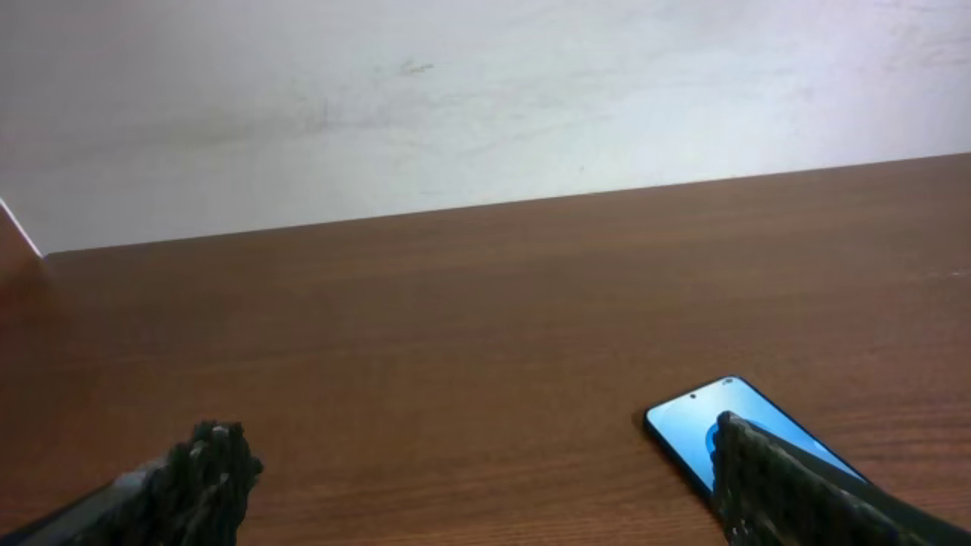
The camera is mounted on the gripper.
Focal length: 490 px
The side of the gripper that the phone is on is the right.
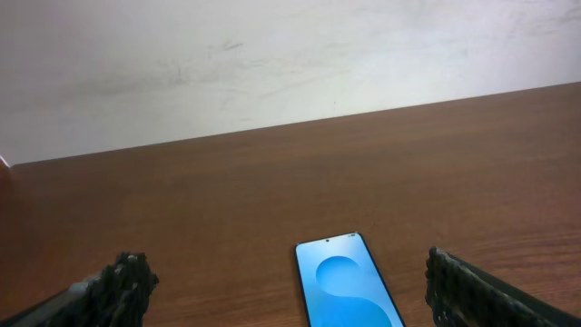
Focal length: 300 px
The side of the gripper that the phone is on is the right.
